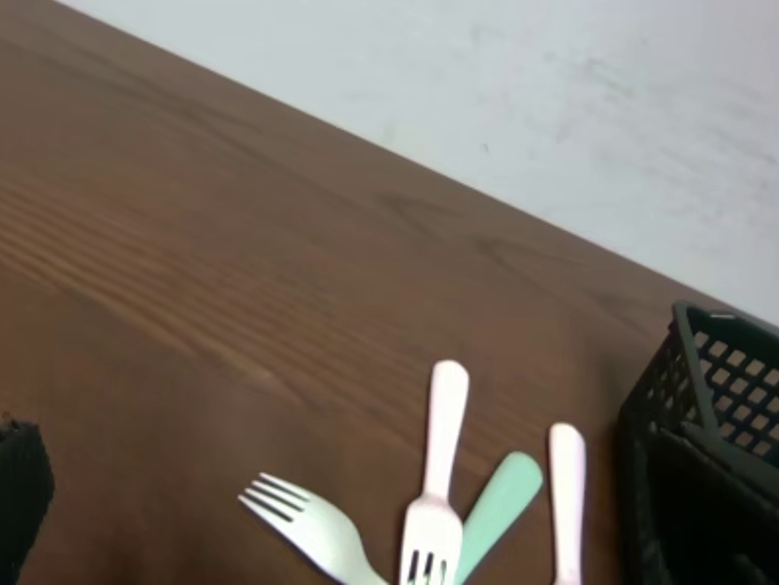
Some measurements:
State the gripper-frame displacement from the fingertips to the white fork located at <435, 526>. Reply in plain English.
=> My fingers reach the white fork located at <435, 526> once I move 4.5 cm to the right, 18.5 cm down and 13.8 cm forward.
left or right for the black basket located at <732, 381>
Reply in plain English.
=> Aligning the TCP with the black basket located at <732, 381> requires a shift to the right.
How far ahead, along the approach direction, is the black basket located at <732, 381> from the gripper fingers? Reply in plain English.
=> Measured along the approach axis, the fingertips are short of the black basket located at <732, 381> by 22.8 cm.
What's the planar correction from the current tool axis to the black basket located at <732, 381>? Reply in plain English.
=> Aligning the claw with the black basket located at <732, 381> in the tool frame takes 23.2 cm to the right and 17.3 cm down.
